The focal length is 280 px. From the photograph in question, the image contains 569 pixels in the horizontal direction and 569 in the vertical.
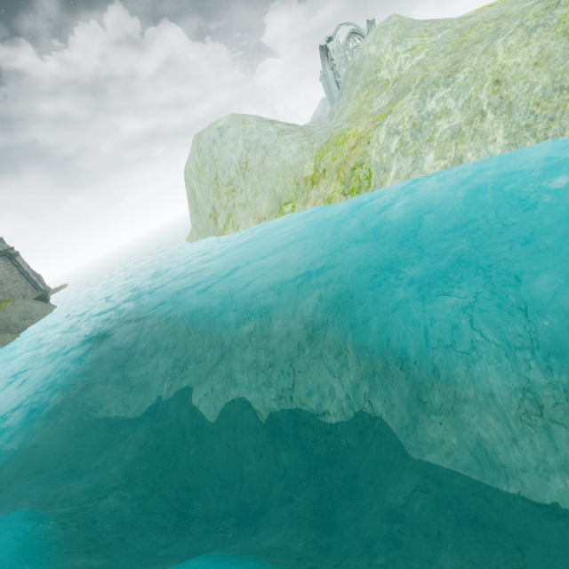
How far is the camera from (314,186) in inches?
677

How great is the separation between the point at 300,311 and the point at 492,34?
14228mm

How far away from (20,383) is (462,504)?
2680cm

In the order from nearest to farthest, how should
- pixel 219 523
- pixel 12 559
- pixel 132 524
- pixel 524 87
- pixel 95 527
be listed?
pixel 12 559, pixel 524 87, pixel 95 527, pixel 132 524, pixel 219 523

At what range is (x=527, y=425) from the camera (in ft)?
22.7

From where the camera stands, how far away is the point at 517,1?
14.0 meters

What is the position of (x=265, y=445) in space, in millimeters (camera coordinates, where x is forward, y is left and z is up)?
(13172, 885, -7471)

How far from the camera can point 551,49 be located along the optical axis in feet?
30.4

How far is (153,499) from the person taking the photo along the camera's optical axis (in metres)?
13.4

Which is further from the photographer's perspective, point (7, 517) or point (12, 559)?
point (7, 517)

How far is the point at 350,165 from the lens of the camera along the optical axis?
14.5 metres

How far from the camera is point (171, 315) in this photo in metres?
24.3

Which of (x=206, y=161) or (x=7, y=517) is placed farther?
(x=206, y=161)

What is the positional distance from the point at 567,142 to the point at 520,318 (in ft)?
19.2

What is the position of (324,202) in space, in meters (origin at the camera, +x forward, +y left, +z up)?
(15.69, -2.18, 4.53)

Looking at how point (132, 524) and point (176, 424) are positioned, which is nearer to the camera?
point (132, 524)

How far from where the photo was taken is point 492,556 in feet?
19.9

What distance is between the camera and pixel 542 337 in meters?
7.03

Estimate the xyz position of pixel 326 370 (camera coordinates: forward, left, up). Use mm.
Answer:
(12273, -1822, -3701)

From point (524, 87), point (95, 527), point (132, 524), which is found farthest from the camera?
point (132, 524)

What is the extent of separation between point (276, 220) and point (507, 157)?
12.1 metres

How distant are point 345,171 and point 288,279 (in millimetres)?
6419

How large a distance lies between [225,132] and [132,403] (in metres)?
22.3
